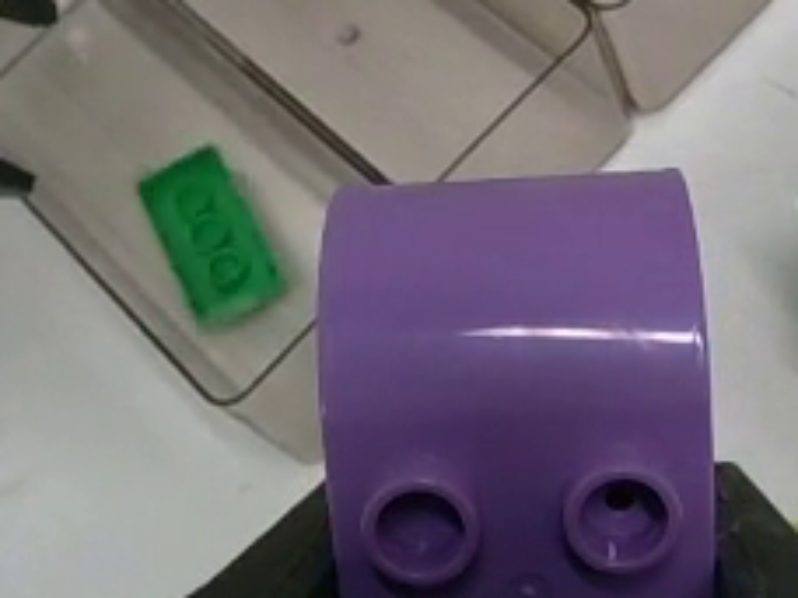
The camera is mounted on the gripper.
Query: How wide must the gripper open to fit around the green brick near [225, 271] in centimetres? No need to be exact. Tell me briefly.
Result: Around 3cm across.
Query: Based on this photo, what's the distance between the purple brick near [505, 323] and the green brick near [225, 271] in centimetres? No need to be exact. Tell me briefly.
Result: approx 36cm
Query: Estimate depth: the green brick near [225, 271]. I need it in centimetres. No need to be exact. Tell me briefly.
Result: Estimated at 46cm.
